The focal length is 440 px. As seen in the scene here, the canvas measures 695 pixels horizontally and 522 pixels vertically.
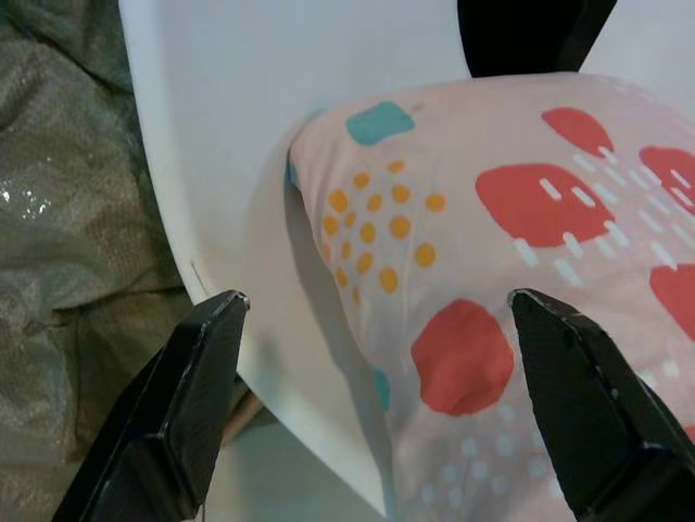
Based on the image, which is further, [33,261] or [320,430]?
[33,261]

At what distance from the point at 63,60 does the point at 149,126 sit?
99 mm

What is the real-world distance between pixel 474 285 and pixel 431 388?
2.19 inches

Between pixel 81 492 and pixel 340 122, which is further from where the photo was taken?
pixel 340 122

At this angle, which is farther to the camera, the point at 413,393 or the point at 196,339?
the point at 413,393

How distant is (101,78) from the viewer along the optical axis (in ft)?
1.070

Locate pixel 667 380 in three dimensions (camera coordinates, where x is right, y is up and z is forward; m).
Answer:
(0.128, -0.049, 0.179)

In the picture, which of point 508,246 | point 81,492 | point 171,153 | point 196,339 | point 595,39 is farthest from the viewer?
point 595,39

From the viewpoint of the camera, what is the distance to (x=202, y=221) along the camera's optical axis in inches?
12.79

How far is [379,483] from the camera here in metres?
0.251

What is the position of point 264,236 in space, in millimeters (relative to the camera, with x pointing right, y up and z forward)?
(-71, 19, 364)

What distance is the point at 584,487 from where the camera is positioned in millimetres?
80

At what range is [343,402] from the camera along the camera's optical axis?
0.293 metres

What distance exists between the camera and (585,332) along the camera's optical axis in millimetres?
86

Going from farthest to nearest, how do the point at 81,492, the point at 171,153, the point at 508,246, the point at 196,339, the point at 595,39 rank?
the point at 595,39
the point at 171,153
the point at 508,246
the point at 196,339
the point at 81,492

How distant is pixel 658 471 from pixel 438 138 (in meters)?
0.244

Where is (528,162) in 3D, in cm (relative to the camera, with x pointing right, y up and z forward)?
(10.4, 5.7, 26.0)

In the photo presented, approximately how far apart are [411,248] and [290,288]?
132 mm

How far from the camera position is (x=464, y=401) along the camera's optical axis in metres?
0.209

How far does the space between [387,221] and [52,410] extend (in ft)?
1.292

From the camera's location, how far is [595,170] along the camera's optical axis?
0.263 metres

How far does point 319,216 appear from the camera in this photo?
308 mm

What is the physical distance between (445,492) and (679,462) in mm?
161
